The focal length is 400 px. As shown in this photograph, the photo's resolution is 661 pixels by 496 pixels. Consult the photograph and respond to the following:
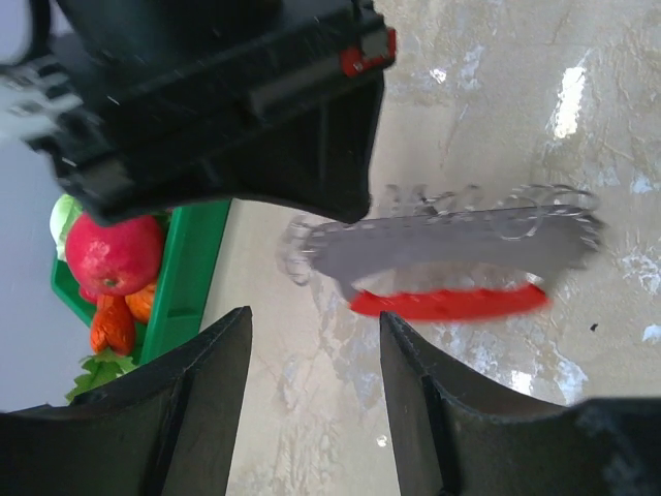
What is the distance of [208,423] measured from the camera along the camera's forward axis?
0.096 m

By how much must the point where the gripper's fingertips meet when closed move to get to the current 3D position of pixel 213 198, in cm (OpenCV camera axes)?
(-3.1, -4.1, -2.1)

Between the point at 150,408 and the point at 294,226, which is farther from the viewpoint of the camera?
the point at 294,226

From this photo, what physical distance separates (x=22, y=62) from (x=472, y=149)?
0.771ft

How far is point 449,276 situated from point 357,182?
0.123 metres

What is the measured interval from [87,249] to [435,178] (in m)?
0.279

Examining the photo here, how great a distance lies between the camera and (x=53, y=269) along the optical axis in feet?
1.642

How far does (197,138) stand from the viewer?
4.07 inches

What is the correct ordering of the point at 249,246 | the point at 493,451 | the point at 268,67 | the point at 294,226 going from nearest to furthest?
the point at 493,451
the point at 268,67
the point at 294,226
the point at 249,246

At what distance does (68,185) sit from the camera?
98 millimetres

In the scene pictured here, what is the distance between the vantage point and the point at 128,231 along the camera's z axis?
0.332 meters

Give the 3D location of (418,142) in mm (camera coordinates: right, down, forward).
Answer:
(58, -78, 287)

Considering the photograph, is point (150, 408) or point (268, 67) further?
point (268, 67)

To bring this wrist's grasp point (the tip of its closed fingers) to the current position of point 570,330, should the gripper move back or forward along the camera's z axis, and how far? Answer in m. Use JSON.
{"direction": "forward", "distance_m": 0.077}

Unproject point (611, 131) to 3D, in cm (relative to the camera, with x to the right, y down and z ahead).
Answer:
(15.1, -6.6, 21.9)

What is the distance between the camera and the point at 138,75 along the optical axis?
0.289 feet

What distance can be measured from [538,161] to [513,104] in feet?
0.133

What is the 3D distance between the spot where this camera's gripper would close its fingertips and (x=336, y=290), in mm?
174

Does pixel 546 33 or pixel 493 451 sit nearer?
pixel 493 451

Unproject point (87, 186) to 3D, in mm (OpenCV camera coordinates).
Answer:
(-57, -15, 91)

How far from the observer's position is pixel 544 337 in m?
0.233

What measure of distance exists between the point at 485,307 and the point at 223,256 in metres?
0.262

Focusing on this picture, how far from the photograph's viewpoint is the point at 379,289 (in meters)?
0.299

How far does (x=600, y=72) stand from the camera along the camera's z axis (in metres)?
0.224

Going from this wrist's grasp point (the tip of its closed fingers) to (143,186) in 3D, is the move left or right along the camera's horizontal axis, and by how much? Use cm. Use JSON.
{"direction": "left", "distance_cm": 4.1}

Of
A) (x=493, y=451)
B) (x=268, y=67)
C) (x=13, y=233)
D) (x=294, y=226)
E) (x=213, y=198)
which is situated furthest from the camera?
(x=13, y=233)

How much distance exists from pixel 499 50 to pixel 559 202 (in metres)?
0.107
